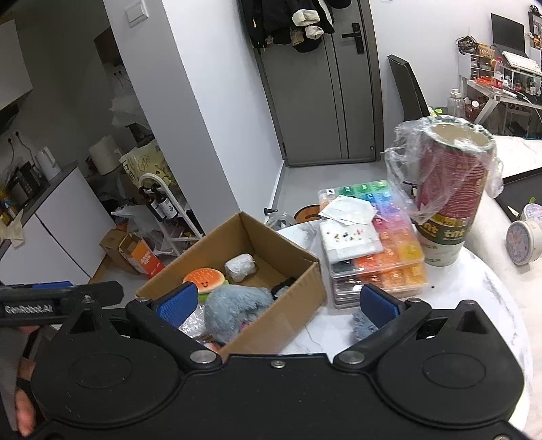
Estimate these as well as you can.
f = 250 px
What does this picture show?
A black gripper with blue-tipped fingers is over a white table holding an open box of items, a stack of colourful packages and a tall plastic-wrapped cylinder, with a room and a grey door behind.
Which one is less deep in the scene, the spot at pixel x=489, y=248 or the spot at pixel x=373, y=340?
Should be the spot at pixel x=373, y=340.
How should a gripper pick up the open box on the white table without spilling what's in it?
Keep it level and grip gently
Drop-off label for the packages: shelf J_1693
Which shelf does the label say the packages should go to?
Shelf J_1693
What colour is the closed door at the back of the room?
The door is grey.
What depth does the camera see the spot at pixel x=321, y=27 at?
Roughly 1090 mm from the viewpoint.
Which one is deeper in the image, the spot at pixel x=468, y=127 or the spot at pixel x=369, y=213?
The spot at pixel x=369, y=213 is deeper.
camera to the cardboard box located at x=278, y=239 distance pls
Its depth is about 330 mm.
